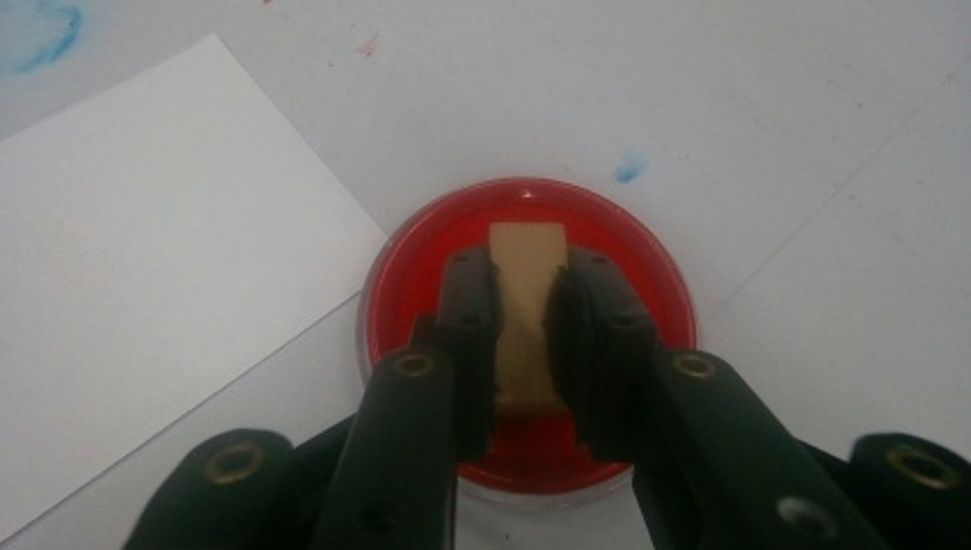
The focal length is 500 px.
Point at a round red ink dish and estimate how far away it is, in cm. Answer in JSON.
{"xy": [537, 470], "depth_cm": 10.0}
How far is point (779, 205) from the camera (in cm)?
14.8
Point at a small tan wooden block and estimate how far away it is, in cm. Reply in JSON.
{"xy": [527, 246], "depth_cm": 10.0}
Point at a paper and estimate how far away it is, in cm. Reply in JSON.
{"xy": [191, 239], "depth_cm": 13.5}
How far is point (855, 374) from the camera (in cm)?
12.7
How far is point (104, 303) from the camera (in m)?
0.126
